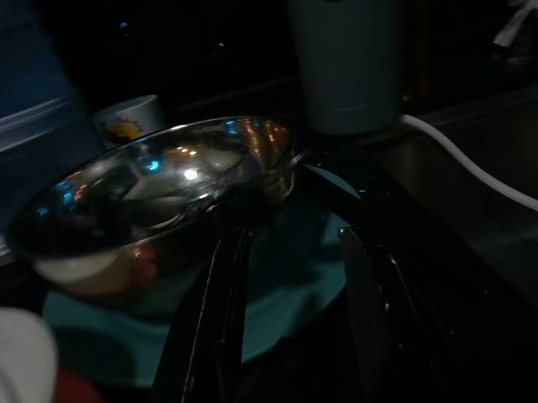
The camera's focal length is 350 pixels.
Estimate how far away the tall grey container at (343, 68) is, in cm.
39.7
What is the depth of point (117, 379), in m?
0.16
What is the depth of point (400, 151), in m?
0.43
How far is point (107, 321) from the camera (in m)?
0.20
